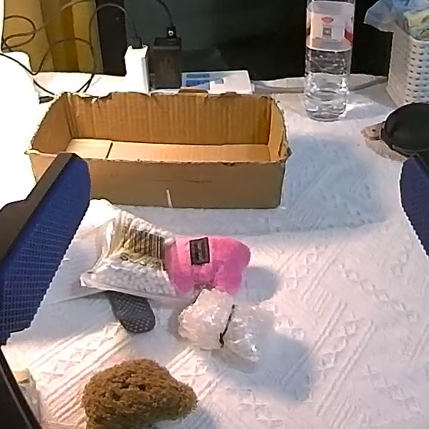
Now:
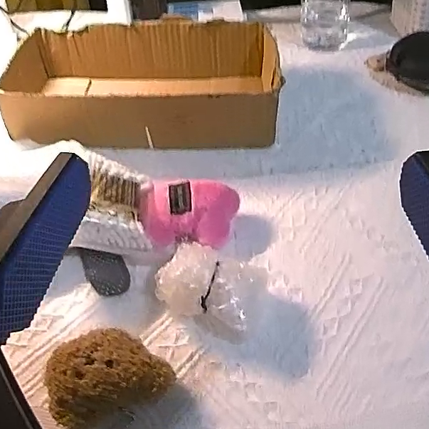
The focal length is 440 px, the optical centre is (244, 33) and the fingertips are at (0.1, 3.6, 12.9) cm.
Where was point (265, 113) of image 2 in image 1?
[272, 179]
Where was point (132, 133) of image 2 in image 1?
[154, 193]
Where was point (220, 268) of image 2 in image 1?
[235, 310]
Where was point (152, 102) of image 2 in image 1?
[173, 167]
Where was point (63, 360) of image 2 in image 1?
[102, 384]
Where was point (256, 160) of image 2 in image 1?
[264, 220]
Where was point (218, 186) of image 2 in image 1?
[232, 242]
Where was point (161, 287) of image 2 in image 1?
[184, 326]
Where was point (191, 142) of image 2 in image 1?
[206, 203]
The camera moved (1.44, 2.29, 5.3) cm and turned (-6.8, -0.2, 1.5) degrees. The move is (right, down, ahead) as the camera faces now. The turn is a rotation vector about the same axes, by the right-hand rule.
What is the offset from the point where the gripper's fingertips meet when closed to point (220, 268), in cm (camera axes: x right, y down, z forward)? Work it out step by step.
Match in image 1: (235, 310)
Lens distortion: too large to triangulate
Depth ≈ 23.9 cm
Right of the camera ≈ -1.5 cm
Down from the camera ≈ 14.3 cm
From the fingertips = (right, down, depth) - fingertips = (-1.5, 14.3, 23.9) - (0.1, 3.6, 12.9) = (-1.6, 10.7, 11.0) cm
Between the fingers? no
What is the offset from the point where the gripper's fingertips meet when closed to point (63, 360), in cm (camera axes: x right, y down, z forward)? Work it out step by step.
Match in image 1: (102, 384)
Lens distortion: too large to triangulate
Depth ≈ 17.6 cm
Right of the camera ≈ -10.0 cm
Down from the camera ≈ 18.0 cm
From the fingertips = (right, down, depth) - fingertips = (-10.0, 18.0, 17.6) - (0.1, 3.6, 12.9) = (-10.1, 14.4, 4.7) cm
Between the fingers? no
